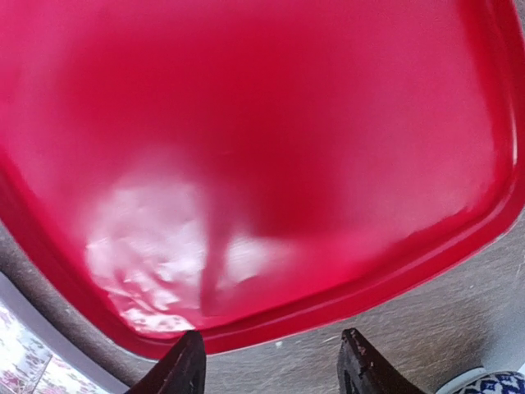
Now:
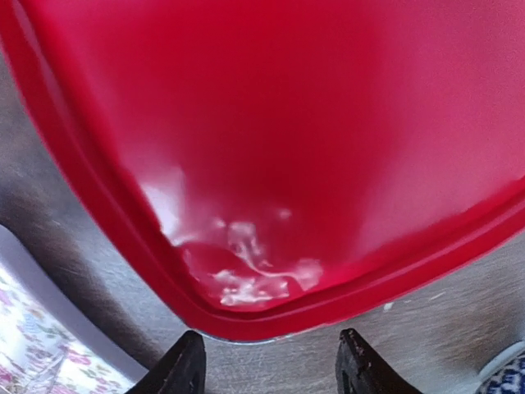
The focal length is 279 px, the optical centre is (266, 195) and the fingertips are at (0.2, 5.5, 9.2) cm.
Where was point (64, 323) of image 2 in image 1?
[42, 339]
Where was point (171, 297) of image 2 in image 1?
[108, 328]
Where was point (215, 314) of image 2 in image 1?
[144, 339]
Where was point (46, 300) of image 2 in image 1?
[31, 324]
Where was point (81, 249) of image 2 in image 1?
[48, 288]
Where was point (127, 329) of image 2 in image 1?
[89, 344]
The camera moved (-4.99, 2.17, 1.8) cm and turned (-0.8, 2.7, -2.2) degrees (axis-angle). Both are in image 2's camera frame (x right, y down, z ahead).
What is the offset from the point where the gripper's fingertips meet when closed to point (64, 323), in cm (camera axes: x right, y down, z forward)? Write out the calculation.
Same point in image 1: (42, 339)
Lens distortion: too large to triangulate
Depth ≈ 7.6 cm
Right of the camera ≈ -7.4 cm
Down from the camera ≈ 4.7 cm
From the fingertips = (right, down, depth) − fingertips = (-7.4, 4.7, 7.6) − (0.2, 5.5, 9.2) = (-7.6, -0.8, -1.6) cm
Between the fingers? no
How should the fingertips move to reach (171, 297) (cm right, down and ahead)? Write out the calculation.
Same point in image 1: (108, 328)
Lens distortion: too large to triangulate
Depth ≈ 7.8 cm
Right of the camera ≈ -2.9 cm
Down from the camera ≈ 3.1 cm
From the fingertips = (right, down, depth) − fingertips = (-2.9, 3.1, 7.8) − (0.2, 5.5, 9.2) = (-3.1, -2.4, -1.4) cm
Between the fingers? no
